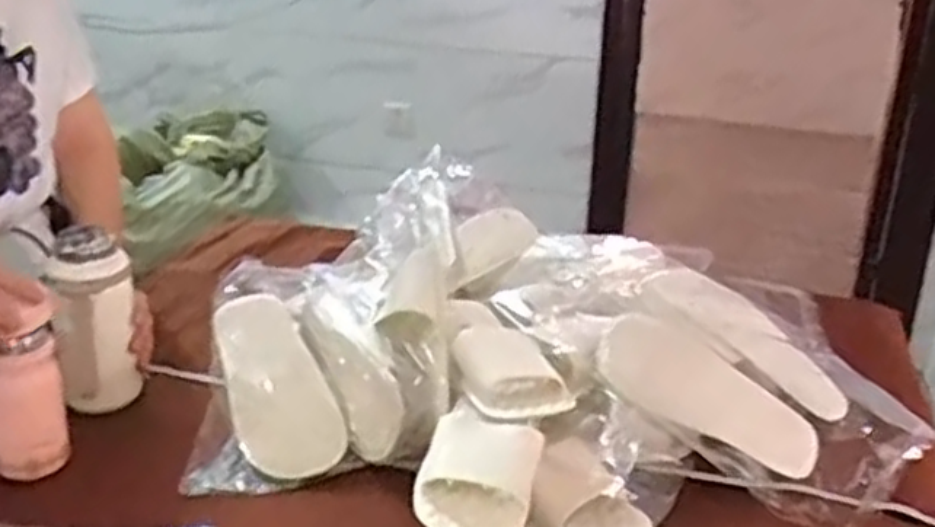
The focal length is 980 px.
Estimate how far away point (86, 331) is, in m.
0.963
